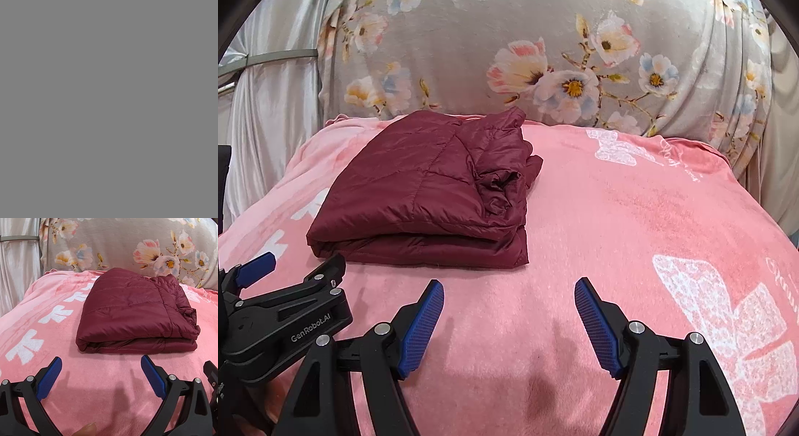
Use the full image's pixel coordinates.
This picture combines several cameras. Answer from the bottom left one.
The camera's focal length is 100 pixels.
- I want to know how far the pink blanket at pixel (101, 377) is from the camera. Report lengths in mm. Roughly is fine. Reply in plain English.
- About 140 millimetres.
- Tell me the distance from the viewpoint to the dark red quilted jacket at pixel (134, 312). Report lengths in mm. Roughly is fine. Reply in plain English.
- I'd say 156 millimetres.
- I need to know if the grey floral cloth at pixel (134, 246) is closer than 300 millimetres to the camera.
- nope
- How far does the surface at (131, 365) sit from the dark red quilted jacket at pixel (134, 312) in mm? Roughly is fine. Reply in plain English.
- I get 85 millimetres.
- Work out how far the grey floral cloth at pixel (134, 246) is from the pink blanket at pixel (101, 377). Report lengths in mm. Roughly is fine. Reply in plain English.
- Around 658 millimetres, point to point.
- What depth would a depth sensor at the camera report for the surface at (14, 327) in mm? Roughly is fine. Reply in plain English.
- About 240 millimetres from the camera.
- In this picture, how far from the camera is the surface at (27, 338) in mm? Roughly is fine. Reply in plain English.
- It's about 199 millimetres away.
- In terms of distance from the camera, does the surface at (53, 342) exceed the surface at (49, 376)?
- yep
